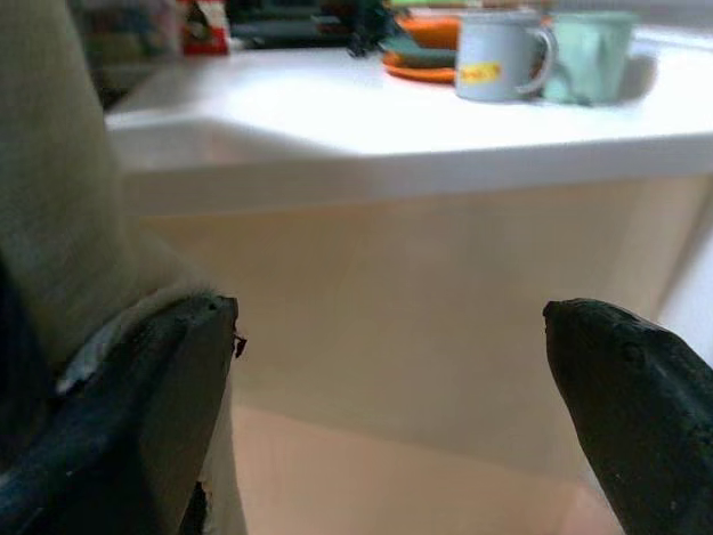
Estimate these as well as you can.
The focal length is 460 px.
Relative to the camera, the surface at (472,84) sits at a depth of 40.5 cm.
The depth at the surface at (46,126) is 6.7 cm.
The surface at (266,32) sits 84.7 cm from the camera.
The direct distance between the surface at (451,84) and the surface at (46,126) works out to 45.9 cm.
The distance from the camera to the surface at (451,84) is 47.1 cm.
